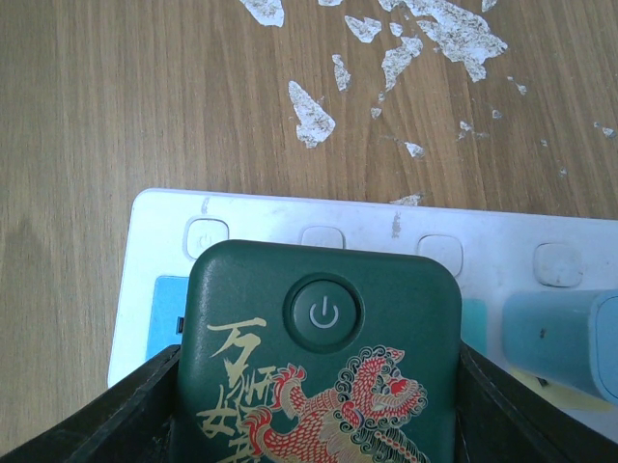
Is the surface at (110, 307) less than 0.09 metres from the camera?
No
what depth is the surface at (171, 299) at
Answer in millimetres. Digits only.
133
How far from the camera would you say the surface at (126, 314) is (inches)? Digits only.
5.2
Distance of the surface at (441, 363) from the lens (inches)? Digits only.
3.0
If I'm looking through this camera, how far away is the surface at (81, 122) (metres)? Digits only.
0.178
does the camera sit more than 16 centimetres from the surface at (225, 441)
No
